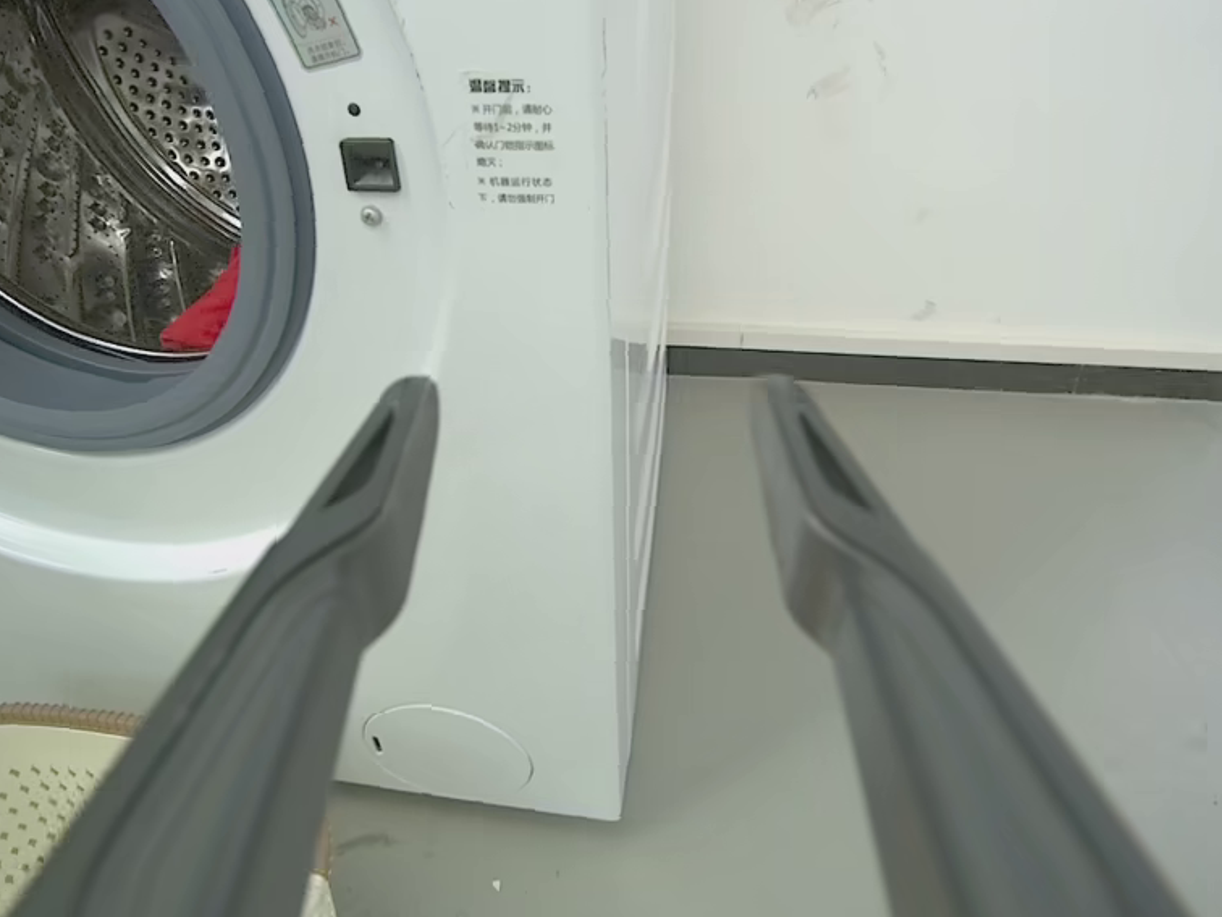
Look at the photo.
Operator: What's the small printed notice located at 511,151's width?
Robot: 1.3 inches wide.
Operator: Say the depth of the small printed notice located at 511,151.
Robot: The camera is 11.7 inches from the small printed notice located at 511,151.
